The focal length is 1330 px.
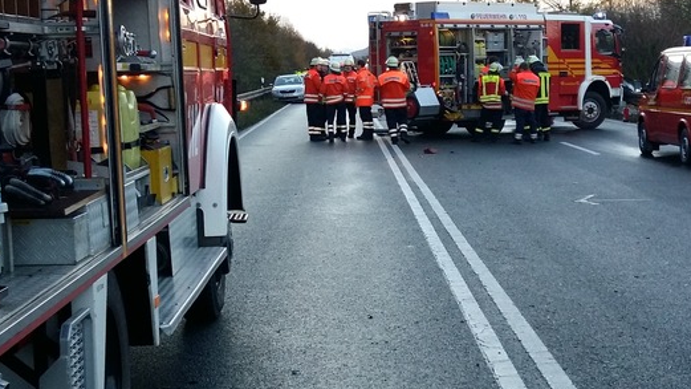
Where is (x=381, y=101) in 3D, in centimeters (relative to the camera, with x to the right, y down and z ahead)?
(82, -210, 3022)

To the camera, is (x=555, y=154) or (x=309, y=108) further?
(x=309, y=108)

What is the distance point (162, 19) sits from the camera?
280 inches

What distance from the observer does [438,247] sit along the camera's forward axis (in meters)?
12.1

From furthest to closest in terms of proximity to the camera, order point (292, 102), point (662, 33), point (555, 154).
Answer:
point (292, 102)
point (662, 33)
point (555, 154)

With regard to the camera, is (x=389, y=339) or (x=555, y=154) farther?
(x=555, y=154)

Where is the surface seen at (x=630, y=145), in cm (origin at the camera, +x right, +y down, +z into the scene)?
(561, -97, 2609)

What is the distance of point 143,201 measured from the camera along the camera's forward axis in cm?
634

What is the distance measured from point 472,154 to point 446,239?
39.6ft

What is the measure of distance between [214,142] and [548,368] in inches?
96.5

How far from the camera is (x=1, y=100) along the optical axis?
538 cm

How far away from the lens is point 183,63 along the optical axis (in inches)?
291

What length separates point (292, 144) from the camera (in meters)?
29.7

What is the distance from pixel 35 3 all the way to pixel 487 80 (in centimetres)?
2278

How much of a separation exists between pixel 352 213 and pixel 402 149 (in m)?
11.8

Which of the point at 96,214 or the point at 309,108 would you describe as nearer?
the point at 96,214

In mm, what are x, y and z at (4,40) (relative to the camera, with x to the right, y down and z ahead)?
(-1266, -571, 5029)

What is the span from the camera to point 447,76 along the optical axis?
101ft

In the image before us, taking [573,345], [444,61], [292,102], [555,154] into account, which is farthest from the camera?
[292,102]

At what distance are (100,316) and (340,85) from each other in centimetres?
2594

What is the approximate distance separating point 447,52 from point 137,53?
24.5 metres

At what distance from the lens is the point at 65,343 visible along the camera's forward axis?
4391 millimetres

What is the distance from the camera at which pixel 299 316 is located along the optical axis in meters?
9.13
